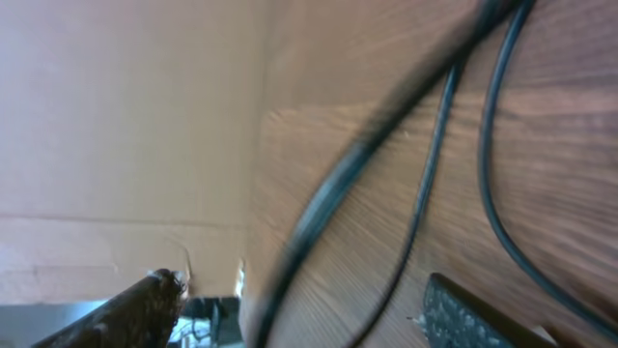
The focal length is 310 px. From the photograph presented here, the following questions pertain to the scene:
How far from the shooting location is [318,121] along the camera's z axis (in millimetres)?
342

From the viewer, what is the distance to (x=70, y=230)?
557mm

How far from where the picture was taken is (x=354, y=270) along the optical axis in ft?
0.812

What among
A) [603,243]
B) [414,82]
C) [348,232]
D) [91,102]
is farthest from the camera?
[91,102]

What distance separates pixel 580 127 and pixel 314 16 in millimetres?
329

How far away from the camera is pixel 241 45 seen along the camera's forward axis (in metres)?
0.620

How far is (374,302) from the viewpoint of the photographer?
22.1 cm

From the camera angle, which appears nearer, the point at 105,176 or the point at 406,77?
the point at 406,77

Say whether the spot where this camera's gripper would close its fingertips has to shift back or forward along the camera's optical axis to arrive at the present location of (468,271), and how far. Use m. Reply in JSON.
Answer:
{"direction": "forward", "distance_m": 0.057}

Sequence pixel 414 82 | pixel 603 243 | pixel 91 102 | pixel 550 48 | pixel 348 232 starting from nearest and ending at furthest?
1. pixel 603 243
2. pixel 550 48
3. pixel 414 82
4. pixel 348 232
5. pixel 91 102

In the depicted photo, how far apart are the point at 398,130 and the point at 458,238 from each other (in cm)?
8.2

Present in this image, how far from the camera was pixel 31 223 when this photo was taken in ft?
1.759

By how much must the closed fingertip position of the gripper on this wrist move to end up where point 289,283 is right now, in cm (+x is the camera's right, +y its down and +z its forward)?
(-2.1, 10.3, 29.2)

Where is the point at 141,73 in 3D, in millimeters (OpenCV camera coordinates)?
(-298, -178, 565)

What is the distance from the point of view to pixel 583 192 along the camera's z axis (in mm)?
111

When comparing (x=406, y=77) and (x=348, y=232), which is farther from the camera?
(x=348, y=232)

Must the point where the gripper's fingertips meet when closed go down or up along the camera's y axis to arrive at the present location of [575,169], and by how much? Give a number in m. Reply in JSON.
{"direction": "up", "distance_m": 0.036}

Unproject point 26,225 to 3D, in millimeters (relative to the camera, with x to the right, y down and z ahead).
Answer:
(-481, 92, 534)

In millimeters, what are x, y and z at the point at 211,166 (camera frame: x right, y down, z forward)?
(-188, -11, 627)

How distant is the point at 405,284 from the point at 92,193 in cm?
58.2

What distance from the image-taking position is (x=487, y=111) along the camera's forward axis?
0.149m

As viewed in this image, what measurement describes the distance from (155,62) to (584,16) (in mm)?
609

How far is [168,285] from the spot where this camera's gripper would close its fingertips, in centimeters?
3.9

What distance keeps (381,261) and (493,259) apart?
8.6 centimetres

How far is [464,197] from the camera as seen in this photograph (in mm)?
157

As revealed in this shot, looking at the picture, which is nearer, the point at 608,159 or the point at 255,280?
the point at 608,159

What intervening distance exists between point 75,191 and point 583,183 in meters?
0.675
